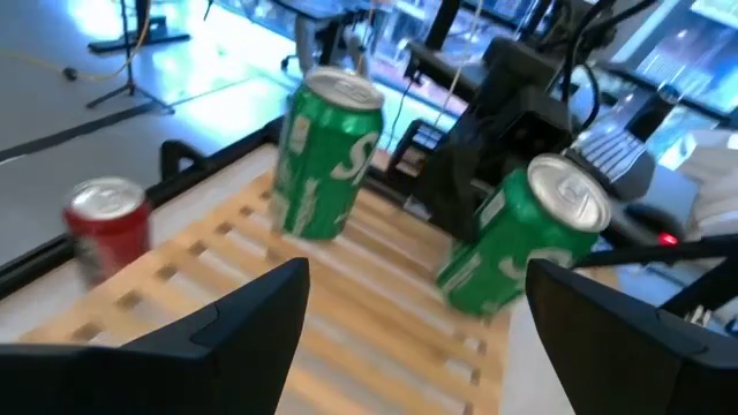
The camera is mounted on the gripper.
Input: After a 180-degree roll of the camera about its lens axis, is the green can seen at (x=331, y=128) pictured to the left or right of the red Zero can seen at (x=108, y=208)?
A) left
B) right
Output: A
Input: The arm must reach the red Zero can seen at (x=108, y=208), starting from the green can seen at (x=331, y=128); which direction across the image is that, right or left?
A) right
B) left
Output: B
